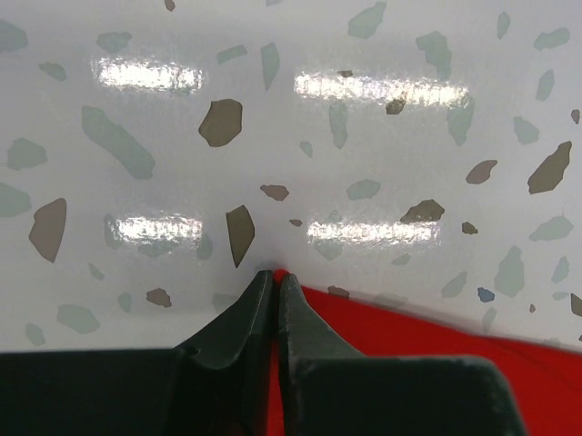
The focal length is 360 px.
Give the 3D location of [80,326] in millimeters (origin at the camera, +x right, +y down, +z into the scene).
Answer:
(-94, 46, 153)

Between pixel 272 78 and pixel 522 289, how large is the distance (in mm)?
152

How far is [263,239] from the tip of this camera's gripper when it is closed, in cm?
1.8

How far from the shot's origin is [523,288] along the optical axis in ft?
0.561

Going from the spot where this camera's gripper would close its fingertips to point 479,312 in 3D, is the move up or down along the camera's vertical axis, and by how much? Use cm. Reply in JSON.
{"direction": "down", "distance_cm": 2.0}

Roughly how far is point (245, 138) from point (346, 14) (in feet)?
0.185

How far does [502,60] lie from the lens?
134mm

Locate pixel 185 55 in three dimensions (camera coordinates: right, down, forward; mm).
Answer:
(-39, -58, 122)

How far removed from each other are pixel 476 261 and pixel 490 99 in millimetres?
71

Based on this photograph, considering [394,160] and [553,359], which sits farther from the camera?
[553,359]

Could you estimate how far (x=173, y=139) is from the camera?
131 mm

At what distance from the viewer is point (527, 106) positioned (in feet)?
0.463

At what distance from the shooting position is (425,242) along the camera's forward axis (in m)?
0.157

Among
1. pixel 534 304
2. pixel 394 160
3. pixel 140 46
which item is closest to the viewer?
pixel 140 46

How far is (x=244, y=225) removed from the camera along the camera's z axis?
0.145m

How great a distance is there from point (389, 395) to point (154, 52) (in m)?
0.130

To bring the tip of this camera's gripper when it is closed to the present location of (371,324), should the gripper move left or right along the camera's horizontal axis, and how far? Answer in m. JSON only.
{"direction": "right", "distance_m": 0.043}

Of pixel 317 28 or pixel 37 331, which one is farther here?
pixel 37 331

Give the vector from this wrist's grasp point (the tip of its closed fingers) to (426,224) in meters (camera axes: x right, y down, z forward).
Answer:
(0.065, -0.023, 0.006)

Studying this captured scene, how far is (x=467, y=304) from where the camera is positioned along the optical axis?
0.171 meters

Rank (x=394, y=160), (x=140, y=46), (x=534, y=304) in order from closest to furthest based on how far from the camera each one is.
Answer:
(x=140, y=46)
(x=394, y=160)
(x=534, y=304)

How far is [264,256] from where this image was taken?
15.1cm

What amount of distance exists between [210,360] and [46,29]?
12.2 cm

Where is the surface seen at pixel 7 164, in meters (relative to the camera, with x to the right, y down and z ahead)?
(-0.106, -0.021, 0.128)

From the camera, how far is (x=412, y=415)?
30 millimetres

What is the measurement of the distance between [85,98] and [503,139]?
0.529 feet
